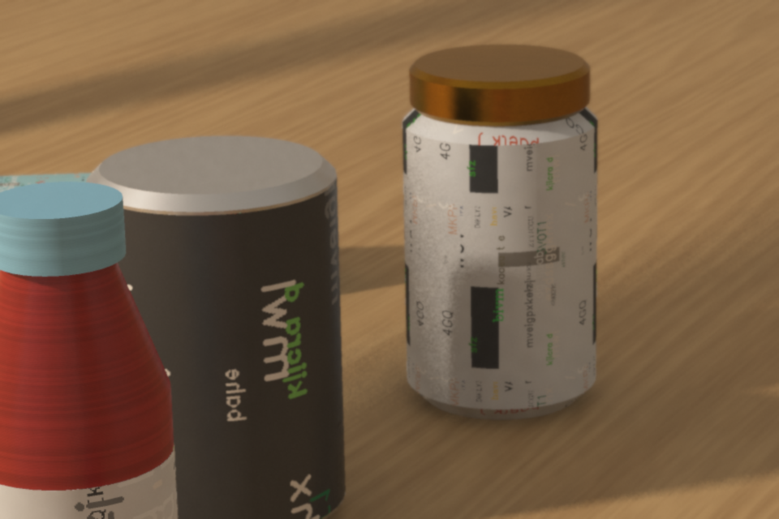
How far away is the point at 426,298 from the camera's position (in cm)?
79.1

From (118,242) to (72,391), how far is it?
0.035 m

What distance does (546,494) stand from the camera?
28.96 inches

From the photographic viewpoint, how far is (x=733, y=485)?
73.9cm

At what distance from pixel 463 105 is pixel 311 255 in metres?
0.105

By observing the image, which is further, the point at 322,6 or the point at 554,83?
the point at 322,6

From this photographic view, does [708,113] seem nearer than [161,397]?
No

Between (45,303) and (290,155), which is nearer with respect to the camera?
(45,303)

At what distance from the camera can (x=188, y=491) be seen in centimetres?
69.0

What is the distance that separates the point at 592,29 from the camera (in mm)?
1393

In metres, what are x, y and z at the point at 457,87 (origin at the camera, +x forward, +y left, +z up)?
(0.763, -0.022, 0.055)

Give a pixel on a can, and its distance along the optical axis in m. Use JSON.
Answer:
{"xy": [241, 317], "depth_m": 0.674}

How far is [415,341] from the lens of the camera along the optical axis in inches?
31.59

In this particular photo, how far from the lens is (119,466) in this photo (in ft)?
1.715

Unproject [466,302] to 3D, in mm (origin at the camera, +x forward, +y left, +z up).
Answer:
(780, -25, -14)

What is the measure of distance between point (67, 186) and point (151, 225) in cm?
13.4

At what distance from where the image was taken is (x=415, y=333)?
2.629ft

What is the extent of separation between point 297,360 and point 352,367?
0.531 feet
